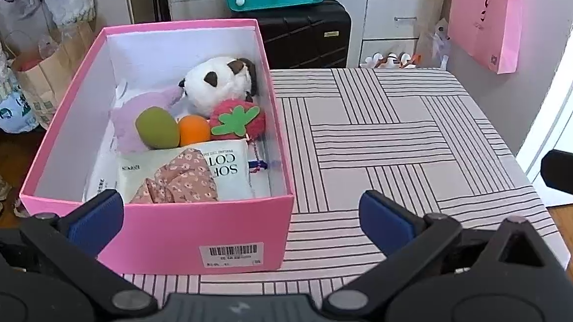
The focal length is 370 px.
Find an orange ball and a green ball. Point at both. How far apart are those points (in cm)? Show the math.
Orange ball: at (194, 130), depth ≈ 38.5 cm
Green ball: at (156, 128), depth ≈ 36.9 cm
Gap across the image ≈ 3.6 cm
Depth gap = 38.5 - 36.9 = 1.6 cm
Straight-line distance = √(gap across the image² + depth gap²) = √(3.6² + 1.6²) = 3.9 cm
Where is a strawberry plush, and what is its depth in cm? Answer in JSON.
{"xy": [238, 122], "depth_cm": 39.5}
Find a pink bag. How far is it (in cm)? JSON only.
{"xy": [485, 25], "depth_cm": 90.2}
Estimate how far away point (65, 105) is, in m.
0.331
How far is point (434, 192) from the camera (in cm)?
36.5
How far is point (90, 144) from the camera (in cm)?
39.3
